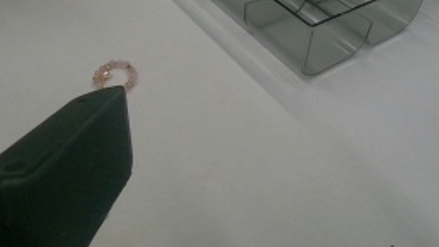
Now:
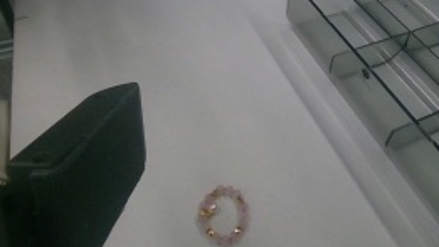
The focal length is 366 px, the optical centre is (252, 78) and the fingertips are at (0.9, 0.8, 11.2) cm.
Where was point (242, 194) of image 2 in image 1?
[131, 64]
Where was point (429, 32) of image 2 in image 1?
out of view
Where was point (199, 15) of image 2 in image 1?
out of view
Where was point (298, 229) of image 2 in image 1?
[179, 80]
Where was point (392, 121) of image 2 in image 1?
out of view
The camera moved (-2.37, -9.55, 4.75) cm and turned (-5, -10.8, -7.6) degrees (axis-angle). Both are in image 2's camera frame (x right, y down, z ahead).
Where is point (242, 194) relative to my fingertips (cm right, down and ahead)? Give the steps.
Same point in image 1: (131, 64)
Lens distortion: small
Without the rotation = (131, 64) rotated by (5, 10.8, 7.6) degrees = (208, 22)
Shift in y = 22 - 194 = -172 px
Pixels from centre = 22 - 78 = -56 px
Depth = (focal length × move down - pixels from centre × move ahead) / shift = (366 × (-9.55) - (-56) × 4.75) / (-172) = (-3495.3 - (-266)) / (-172) = -3229.3 / (-172) = 18.8 cm
Right of the camera = (x - centre x) × depth / focal length = (242 - 252) × 18.8 / 366 = -0.5 cm
Down from the camera = (y - centre y) × depth / focal length = (194 - 78) × 18.8 / 366 = 6.0 cm
From the fingertips = (right, down, depth) - fingertips = (-0.5, 6.0, 18.8) - (0.9, 0.8, 11.2) = (-1.4, 5.2, 7.6) cm
Between the fingers? no
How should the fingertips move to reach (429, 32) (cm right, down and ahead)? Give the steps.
Same point in image 1: out of view, so can't triangulate
Estimated depth ≈ 25.0 cm
Right of the camera = (x - centre x) × depth / focal length = (429 - 252) × 25.0 / 366 = 12.1 cm
Down from the camera = (y - centre y) × depth / focal length = (32 - 78) × 25.0 / 366 = -3.1 cm
From the fingertips = (right, down, depth) - fingertips = (12.1, -3.1, 25.0) - (0.9, 0.8, 11.2) = (11.2, -3.9, 13.8) cm
Between the fingers? no
